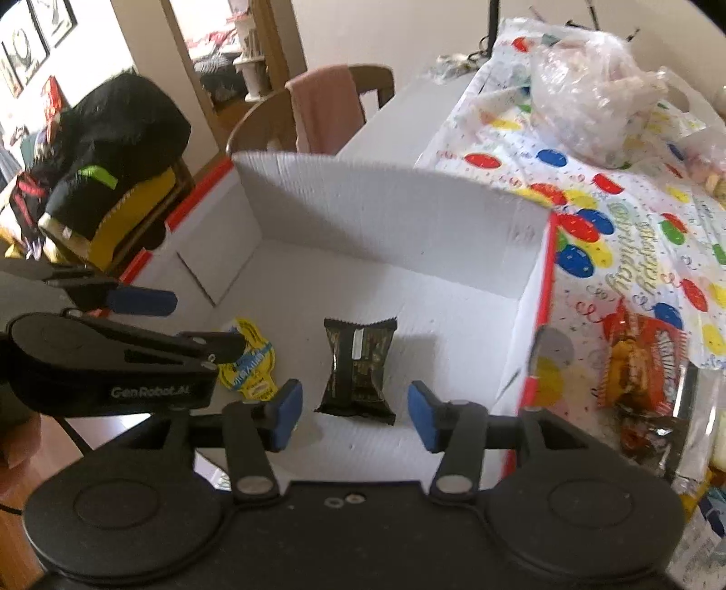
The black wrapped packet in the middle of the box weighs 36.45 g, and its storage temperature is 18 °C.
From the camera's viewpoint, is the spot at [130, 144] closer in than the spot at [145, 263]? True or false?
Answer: false
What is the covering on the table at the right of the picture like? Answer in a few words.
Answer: White tablecloth with colourful balloons
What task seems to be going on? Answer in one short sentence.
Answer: A gripper is picking up or placing small wrapped snacks in a box.
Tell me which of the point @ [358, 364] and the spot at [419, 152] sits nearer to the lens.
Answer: The point @ [358, 364] is closer to the camera.
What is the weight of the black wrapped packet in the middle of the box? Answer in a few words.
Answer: 36.45 g
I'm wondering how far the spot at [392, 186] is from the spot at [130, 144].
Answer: roughly 151.9 cm
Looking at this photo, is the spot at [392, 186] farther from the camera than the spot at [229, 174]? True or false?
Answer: false
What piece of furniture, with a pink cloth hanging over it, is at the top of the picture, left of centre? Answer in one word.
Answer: Chair
